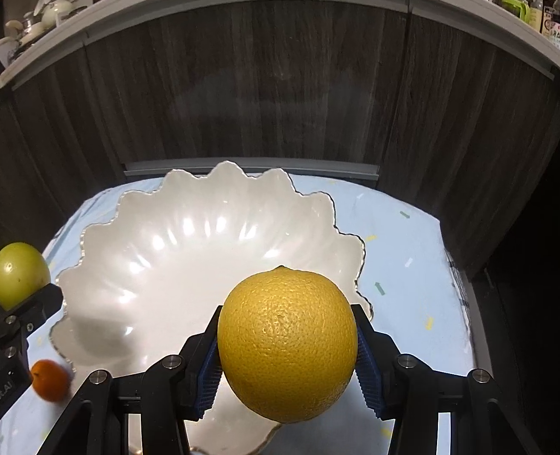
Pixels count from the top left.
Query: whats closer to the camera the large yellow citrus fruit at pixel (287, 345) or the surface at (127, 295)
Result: The large yellow citrus fruit at pixel (287, 345) is the nearer one.
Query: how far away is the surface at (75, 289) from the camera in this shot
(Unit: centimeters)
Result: Approximately 19.5 centimeters.
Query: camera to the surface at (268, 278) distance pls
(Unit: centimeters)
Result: About 8.9 centimeters.
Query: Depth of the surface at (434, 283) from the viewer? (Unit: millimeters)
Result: Maybe 240 millimeters.
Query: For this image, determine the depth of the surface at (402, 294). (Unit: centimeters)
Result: Roughly 23.9 centimeters.
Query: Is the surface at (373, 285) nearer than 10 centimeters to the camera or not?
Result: Nope
